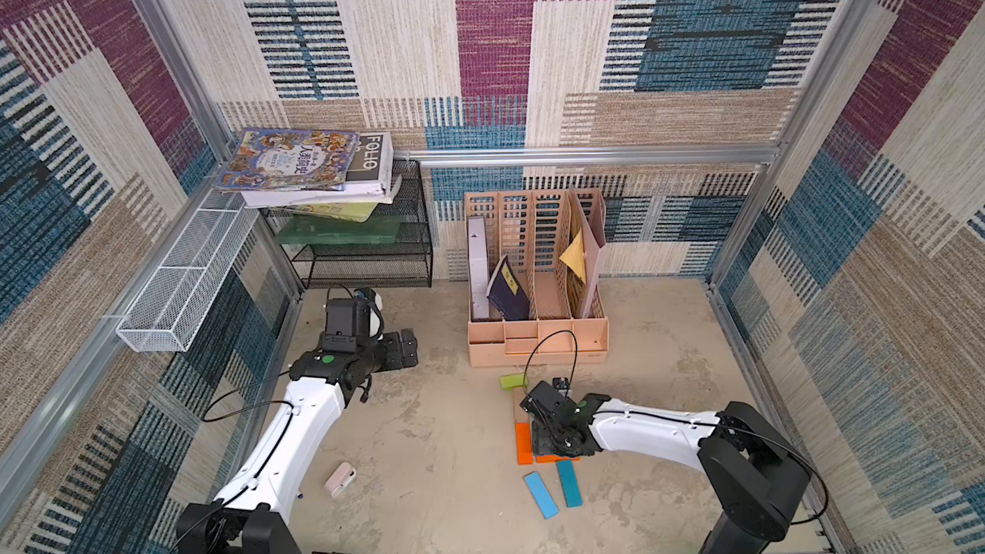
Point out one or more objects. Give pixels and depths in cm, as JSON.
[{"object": "teal building block", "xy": [565, 469], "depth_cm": 89.7}, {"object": "green building block", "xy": [508, 379], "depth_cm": 103.4}, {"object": "yellow paper envelope", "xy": [572, 257], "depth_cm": 92.4}, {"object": "black and white Folio book", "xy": [372, 176], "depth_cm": 81.0}, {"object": "colourful illustrated book", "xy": [291, 159], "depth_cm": 83.4}, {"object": "peach desk file organizer", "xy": [534, 290], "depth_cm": 119.1}]
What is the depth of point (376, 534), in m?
0.823
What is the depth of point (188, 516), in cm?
41.0
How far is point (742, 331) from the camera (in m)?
1.158
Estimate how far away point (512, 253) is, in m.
1.210
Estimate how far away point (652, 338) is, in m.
1.115
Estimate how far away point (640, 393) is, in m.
1.010
